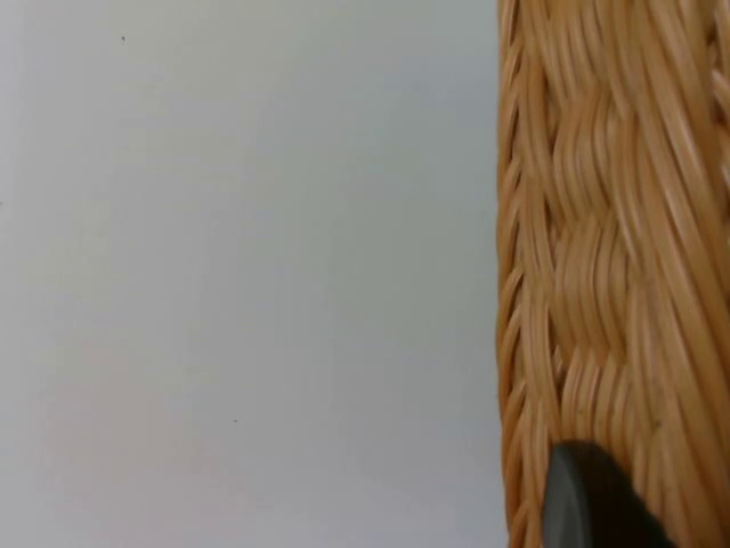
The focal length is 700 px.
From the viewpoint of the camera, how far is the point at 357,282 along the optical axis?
26.7 cm

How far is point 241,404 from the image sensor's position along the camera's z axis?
243mm

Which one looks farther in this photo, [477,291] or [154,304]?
[477,291]

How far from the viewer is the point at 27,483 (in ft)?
0.698

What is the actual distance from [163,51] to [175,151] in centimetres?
3.5

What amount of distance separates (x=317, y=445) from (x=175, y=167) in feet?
0.362

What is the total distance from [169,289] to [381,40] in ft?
0.433

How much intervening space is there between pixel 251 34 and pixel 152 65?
0.039 m

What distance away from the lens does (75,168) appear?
228 millimetres

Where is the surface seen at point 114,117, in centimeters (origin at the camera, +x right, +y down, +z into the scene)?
(-8.5, -5.7, 23.5)

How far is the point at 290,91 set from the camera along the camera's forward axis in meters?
0.263

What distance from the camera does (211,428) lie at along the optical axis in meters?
0.238

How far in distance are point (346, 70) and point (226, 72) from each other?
4.8cm

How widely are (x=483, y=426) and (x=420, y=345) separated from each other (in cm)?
4.3

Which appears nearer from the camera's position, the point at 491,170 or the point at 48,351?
the point at 48,351

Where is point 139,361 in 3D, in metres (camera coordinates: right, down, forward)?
(-0.075, 0.024, 0.230)

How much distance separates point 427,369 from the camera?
0.276 meters

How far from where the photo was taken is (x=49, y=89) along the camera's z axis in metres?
0.227

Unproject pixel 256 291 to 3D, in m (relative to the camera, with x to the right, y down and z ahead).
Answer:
(-0.040, 0.002, 0.249)

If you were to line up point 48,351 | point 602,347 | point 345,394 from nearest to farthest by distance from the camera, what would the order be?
point 602,347 < point 48,351 < point 345,394

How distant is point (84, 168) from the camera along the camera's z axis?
22.9 cm

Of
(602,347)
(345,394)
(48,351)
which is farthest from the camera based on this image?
(345,394)
